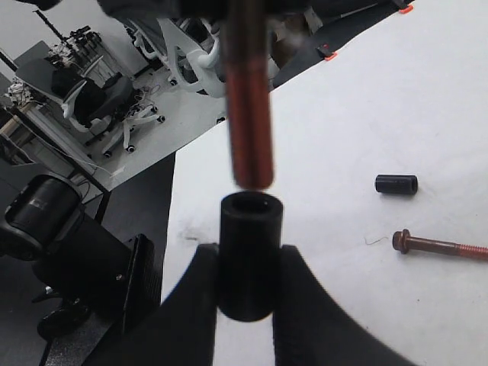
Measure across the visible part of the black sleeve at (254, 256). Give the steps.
True size ~ 1.8 cm
Edges: (218, 255), (279, 258)
Size in pixels = sqrt((279 - 218)**2 + (258 - 255)**2) = 61 px
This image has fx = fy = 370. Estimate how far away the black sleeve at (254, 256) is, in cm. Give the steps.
Distance from the camera = focal length * true size / size in pixels = 370 * 1.8 / 61 = 10.9 cm
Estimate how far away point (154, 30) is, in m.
1.587
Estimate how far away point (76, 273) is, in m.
0.427
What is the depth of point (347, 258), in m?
0.322
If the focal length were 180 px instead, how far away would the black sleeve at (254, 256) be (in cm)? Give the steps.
Distance from the camera = focal length * true size / size in pixels = 180 * 1.8 / 61 = 5.3 cm
